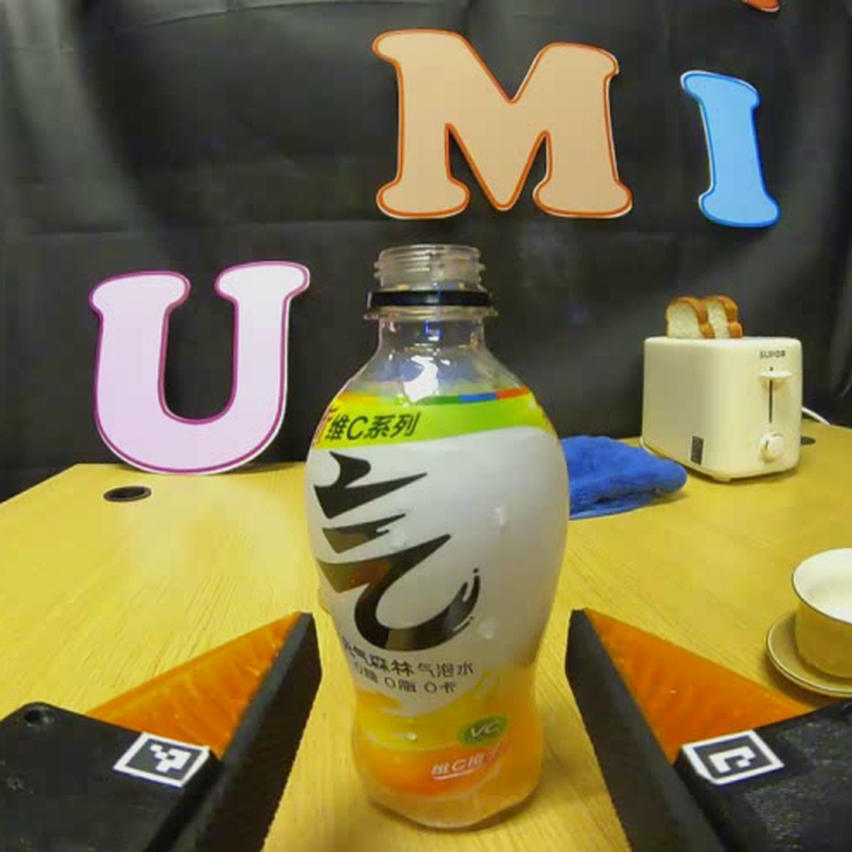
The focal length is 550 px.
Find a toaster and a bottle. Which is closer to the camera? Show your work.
Toaster: pixel (724, 383), depth ~ 48.3 cm
Bottle: pixel (433, 495), depth ~ 10.2 cm
Depths: 10.2 < 48.3
Closer: bottle
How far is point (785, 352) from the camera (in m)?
0.472
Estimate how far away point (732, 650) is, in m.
0.213
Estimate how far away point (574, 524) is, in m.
0.426
